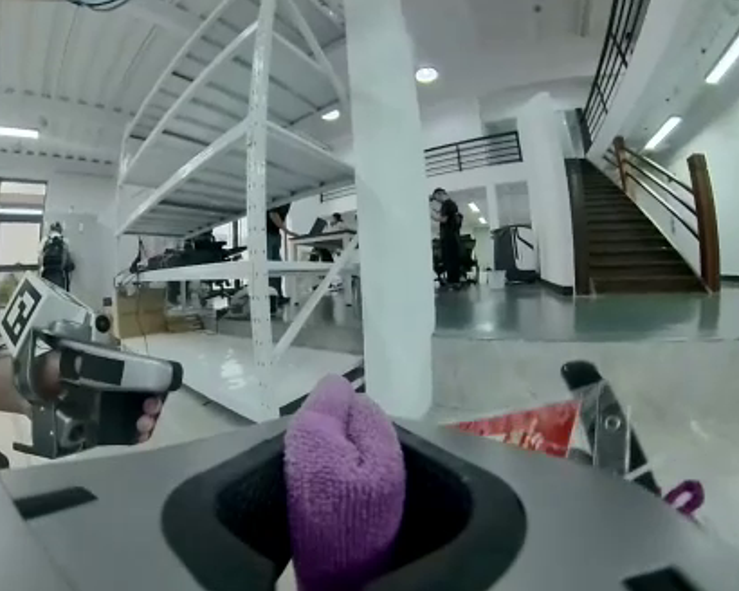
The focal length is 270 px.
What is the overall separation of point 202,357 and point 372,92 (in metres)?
1.498

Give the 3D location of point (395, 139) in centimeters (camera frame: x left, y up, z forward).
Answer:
(-10.6, 59.8, 94.9)

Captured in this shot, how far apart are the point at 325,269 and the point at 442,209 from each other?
349.8cm

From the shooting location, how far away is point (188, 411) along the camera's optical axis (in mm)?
1004

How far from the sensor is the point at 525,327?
43.89 inches

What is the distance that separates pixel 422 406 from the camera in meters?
1.040

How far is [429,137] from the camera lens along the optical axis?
6.542m

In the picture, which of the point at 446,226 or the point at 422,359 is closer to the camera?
the point at 422,359

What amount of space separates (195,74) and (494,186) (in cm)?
630.9

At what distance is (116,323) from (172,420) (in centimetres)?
131.7

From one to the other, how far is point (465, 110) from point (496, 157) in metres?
1.549

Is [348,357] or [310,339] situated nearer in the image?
[348,357]

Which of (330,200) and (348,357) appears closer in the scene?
(348,357)

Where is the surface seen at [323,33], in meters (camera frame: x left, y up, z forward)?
(0.226, 1.396, 1.073)

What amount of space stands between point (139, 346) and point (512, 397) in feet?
6.931

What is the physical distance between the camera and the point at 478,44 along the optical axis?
4587 mm

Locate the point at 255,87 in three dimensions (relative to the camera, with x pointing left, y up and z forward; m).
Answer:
(0.332, 0.615, 0.633)

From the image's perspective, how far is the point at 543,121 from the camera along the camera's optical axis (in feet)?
7.034

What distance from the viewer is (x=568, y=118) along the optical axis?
5.069 m

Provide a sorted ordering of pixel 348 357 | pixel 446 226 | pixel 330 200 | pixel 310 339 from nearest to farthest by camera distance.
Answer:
pixel 348 357 → pixel 310 339 → pixel 446 226 → pixel 330 200

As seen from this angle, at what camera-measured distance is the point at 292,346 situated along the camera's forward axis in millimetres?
1445

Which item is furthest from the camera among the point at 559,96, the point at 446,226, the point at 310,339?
the point at 559,96

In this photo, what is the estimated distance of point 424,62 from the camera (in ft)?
16.794
